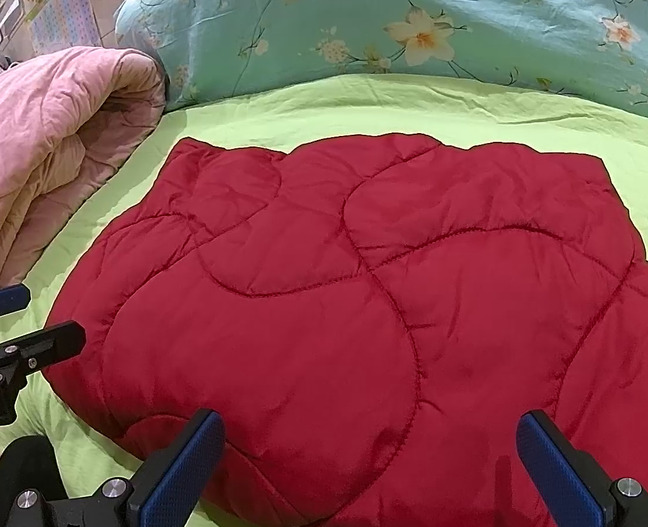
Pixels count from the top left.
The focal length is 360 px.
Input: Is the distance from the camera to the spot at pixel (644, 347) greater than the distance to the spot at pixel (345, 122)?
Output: no
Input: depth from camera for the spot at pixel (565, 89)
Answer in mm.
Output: Somewhere near 429 mm.
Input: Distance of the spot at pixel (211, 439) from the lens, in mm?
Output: 100 mm or so.
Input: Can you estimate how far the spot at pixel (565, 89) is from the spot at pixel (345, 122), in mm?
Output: About 362 mm.
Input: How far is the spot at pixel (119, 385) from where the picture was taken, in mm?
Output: 185 mm from the camera.
